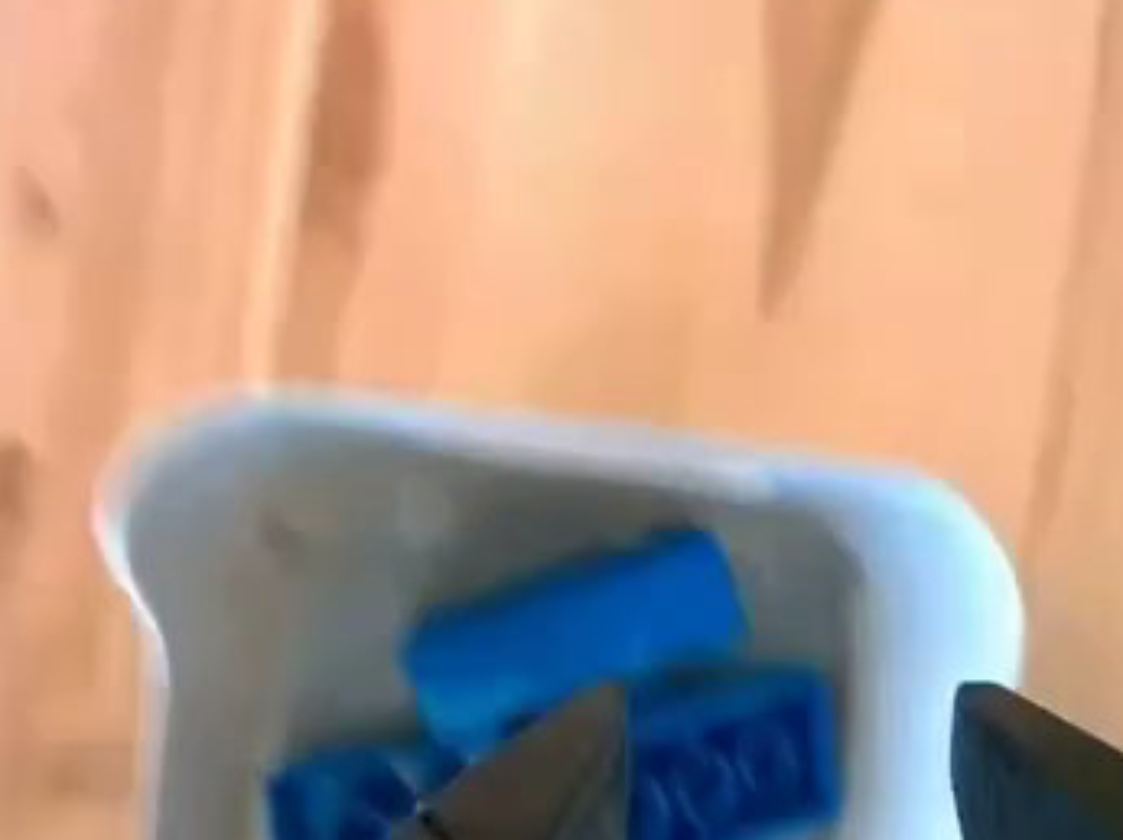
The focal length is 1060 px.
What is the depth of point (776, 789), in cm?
23.0
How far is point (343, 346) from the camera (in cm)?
23.7
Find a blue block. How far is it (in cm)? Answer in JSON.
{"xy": [620, 613], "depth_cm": 20.3}
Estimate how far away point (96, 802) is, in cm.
23.6
